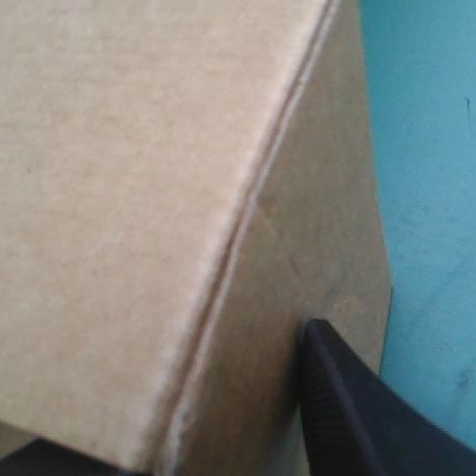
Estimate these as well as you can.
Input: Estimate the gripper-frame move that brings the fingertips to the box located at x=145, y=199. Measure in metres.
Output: Should be 0.016 m to the left, 0.050 m up and 0.031 m back.
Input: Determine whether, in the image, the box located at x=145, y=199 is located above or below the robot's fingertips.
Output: The box located at x=145, y=199 appears above the robot's fingertips in the image.
